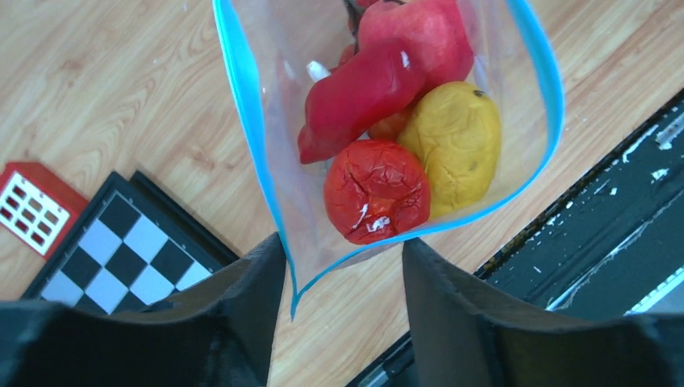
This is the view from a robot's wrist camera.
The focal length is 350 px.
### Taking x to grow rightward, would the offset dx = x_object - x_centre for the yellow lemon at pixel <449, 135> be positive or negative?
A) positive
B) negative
A)

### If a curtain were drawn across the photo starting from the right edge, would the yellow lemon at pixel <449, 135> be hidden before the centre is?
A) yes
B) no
A)

